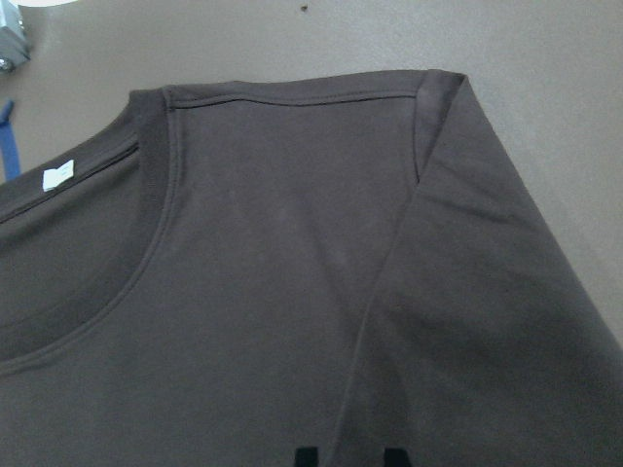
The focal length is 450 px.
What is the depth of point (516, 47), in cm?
21.2
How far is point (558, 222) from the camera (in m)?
0.187
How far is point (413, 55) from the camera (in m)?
0.222
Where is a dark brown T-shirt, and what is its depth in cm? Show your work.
Location: (269, 269)
Edge pixels: (311, 79), (311, 447)
Size in the image = 447 - 79 = 368 px
Physical size ≈ 17.2 cm
Distance = focal length × physical size / size in the image = 450 × 17.2 / 368 = 21.0 cm
